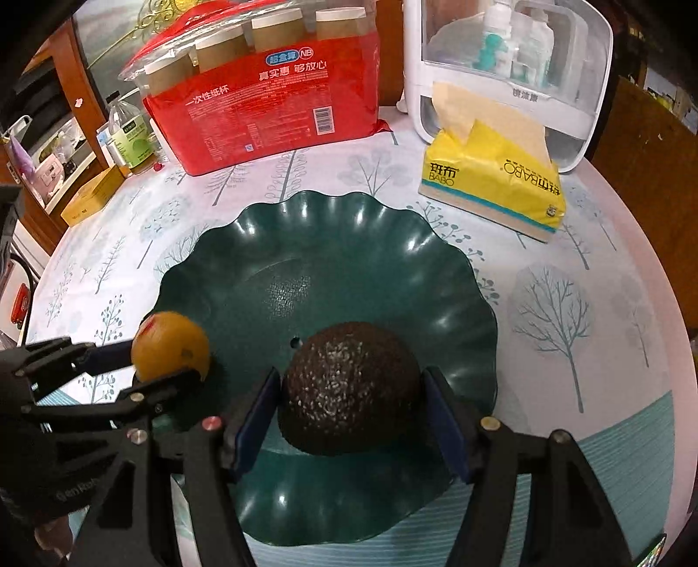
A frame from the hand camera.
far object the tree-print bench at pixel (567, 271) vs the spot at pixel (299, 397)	the tree-print bench at pixel (567, 271)
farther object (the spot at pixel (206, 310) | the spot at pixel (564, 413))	the spot at pixel (206, 310)
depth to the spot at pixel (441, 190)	218 mm
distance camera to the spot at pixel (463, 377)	132 mm
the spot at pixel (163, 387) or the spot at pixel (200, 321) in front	the spot at pixel (163, 387)
